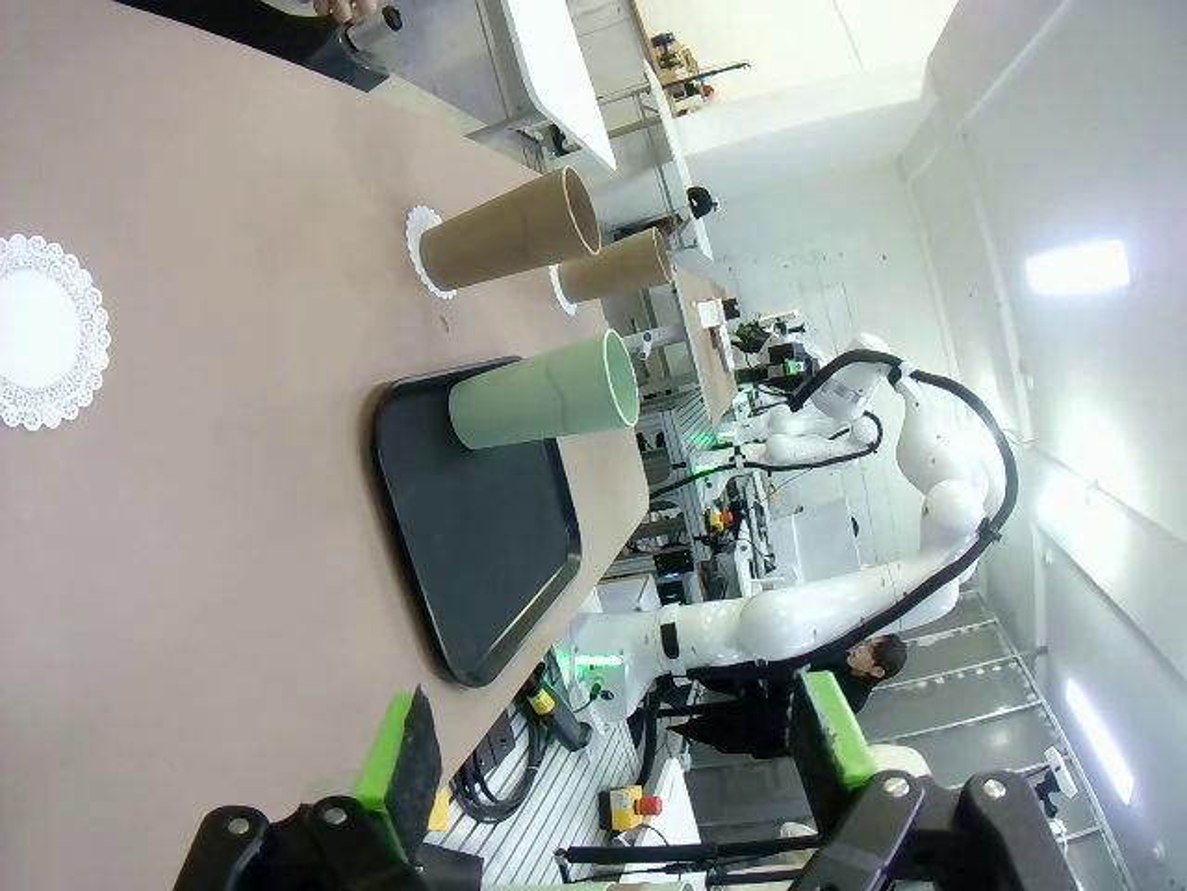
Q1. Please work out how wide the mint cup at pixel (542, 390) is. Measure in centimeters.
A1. 7.0 centimeters.

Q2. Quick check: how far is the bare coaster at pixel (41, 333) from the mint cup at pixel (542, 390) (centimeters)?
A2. 38.9 centimeters.

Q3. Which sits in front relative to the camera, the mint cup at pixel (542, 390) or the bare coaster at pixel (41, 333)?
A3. The bare coaster.

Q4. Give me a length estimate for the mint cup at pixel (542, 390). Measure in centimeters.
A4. 17.1 centimeters.

